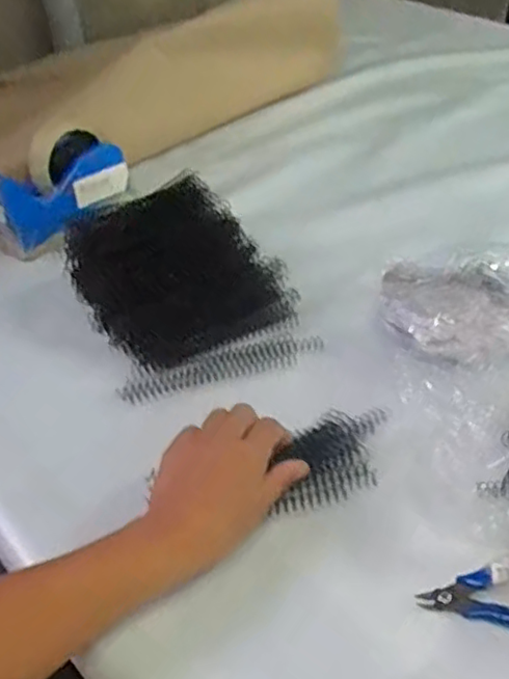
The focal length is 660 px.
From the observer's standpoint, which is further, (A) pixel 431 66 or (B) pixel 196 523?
(A) pixel 431 66

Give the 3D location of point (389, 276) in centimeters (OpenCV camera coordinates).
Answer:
(12.2, -5.5, 60.3)

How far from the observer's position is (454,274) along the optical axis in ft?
1.955

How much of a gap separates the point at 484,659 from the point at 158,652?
0.201 m

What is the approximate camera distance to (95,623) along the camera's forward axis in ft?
1.238

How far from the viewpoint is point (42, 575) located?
1.213ft

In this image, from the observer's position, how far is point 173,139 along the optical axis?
0.919 m

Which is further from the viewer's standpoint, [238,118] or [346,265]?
[238,118]

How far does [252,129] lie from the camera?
3.170ft

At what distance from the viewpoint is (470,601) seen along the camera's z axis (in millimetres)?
412

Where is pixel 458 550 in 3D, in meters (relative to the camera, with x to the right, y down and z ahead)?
(0.141, 0.146, 0.439)

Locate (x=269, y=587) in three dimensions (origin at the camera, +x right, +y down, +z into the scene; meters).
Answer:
(0.010, 0.166, 0.429)

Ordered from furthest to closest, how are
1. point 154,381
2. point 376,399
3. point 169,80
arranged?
point 169,80
point 154,381
point 376,399

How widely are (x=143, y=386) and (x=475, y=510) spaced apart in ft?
0.966

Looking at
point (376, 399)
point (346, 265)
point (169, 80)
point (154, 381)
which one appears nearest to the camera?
point (376, 399)

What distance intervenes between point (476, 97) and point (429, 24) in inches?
8.63

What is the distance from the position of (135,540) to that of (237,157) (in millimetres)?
626

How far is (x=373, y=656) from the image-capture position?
1.300 ft

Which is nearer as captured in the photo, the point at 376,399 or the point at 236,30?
the point at 376,399

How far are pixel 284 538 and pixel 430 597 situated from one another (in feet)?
0.351

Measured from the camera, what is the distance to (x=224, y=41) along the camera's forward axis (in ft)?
3.043

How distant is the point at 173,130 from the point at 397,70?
1.317ft

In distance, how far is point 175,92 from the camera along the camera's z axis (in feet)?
2.956
